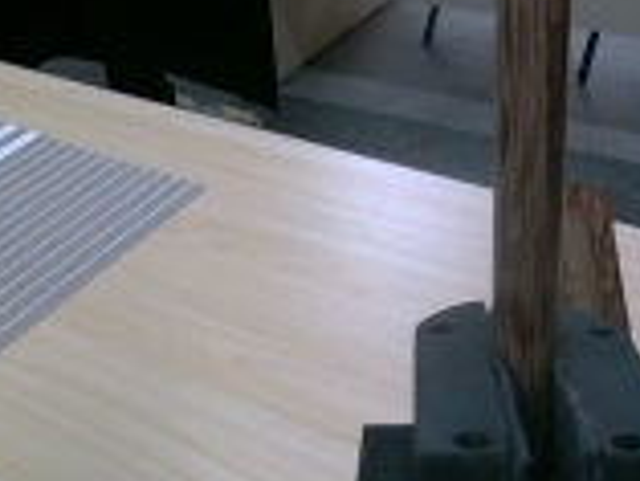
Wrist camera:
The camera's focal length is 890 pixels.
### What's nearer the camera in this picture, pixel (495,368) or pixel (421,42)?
Looking at pixel (495,368) and pixel (421,42), the camera sits closer to pixel (495,368).

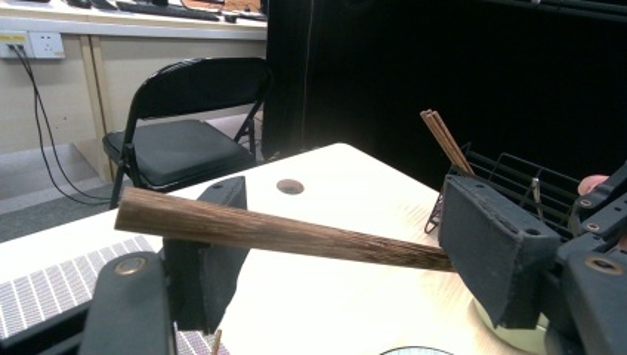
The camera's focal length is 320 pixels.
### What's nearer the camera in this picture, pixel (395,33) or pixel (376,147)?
Looking at pixel (395,33) and pixel (376,147), the camera sits closer to pixel (395,33).

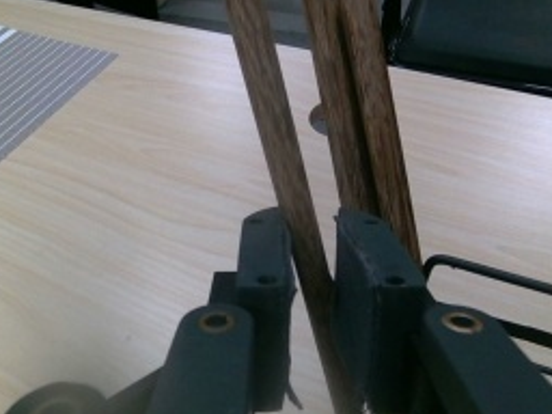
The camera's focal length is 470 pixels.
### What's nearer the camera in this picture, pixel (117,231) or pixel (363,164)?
Looking at pixel (117,231) and pixel (363,164), the camera sits closer to pixel (363,164).

